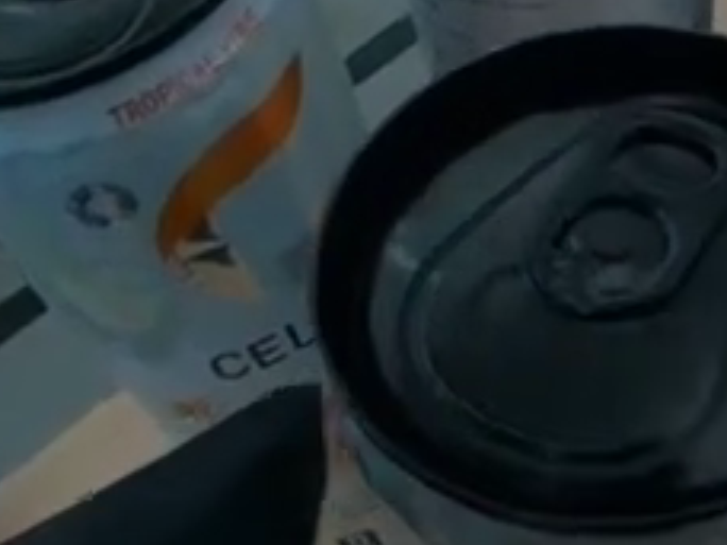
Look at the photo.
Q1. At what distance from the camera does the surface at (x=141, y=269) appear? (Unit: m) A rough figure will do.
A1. 0.14 m

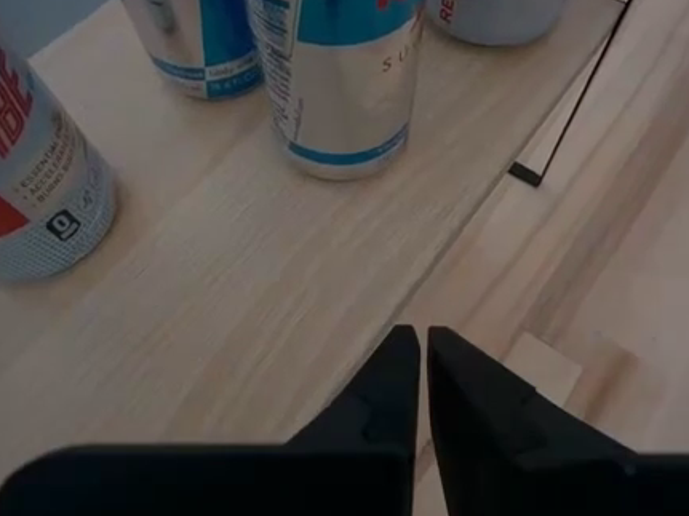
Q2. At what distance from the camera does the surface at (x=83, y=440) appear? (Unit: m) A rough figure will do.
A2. 0.16 m

